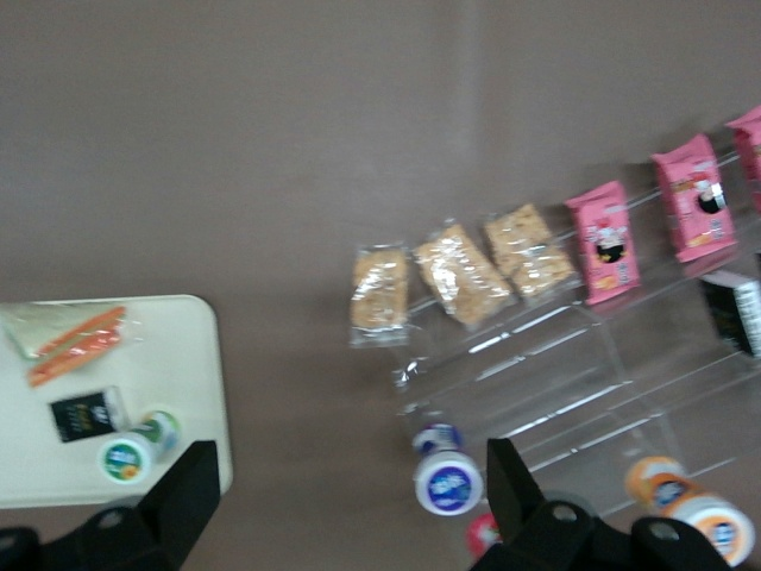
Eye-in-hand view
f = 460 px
The black packet at [86, 414] width? Measure in cm.
5.2
Of the two, the blue-lidded jar at [447, 482] and the tray at [178, 345], which one is farther back?
tray
how far the gum jar at [125, 459] from the tray at [178, 345]
Measure in cm.
13.8
